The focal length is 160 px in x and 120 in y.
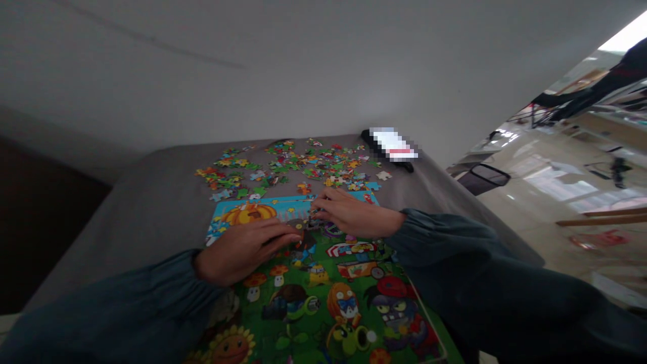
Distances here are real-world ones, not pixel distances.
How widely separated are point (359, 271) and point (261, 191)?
9.82 inches

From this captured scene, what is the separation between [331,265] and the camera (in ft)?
0.77

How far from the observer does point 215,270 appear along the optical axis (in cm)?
16.0

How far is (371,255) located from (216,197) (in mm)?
305

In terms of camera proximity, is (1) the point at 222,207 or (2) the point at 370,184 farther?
(2) the point at 370,184

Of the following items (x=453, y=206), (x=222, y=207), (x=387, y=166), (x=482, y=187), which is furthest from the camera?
(x=482, y=187)

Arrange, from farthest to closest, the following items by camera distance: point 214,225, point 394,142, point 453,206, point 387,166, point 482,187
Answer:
point 482,187 → point 394,142 → point 387,166 → point 453,206 → point 214,225

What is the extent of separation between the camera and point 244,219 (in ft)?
0.92

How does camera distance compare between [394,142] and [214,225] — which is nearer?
[214,225]

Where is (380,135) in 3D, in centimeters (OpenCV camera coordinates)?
(14.6, -17.8, 45.3)

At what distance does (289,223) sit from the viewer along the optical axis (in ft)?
0.92

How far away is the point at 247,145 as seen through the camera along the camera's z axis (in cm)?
42.3

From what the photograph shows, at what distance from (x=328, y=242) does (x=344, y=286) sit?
0.07 meters

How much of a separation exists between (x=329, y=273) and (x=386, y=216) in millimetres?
135

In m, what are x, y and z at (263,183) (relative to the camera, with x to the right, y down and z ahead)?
(-0.136, 0.001, 0.339)

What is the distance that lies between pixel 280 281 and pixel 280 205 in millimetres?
150

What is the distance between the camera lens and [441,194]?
354mm

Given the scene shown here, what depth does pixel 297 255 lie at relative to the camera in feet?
0.80

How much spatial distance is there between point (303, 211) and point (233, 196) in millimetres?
142

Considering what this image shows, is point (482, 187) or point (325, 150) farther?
point (482, 187)

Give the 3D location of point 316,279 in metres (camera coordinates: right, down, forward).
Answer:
(-0.016, 0.174, 0.220)

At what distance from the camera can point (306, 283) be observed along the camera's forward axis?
216 millimetres

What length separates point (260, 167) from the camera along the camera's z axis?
1.216 ft
